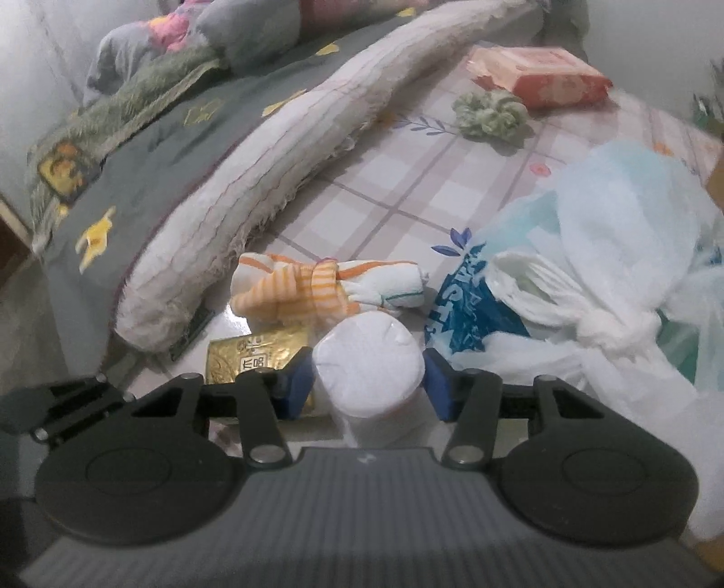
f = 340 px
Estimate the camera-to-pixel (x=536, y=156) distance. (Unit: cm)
29.6 centimetres.
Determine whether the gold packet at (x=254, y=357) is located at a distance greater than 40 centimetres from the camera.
Nope.
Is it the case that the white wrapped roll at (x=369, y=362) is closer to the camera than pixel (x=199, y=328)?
Yep.
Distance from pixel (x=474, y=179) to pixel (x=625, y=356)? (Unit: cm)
23.0 centimetres.
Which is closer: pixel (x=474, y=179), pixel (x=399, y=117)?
Pixel (x=474, y=179).
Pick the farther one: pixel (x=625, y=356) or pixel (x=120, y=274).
Pixel (x=120, y=274).
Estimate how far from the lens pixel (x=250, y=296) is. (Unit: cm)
20.2 centimetres.
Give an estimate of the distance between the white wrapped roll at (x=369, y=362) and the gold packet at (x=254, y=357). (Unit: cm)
8.8 centimetres.
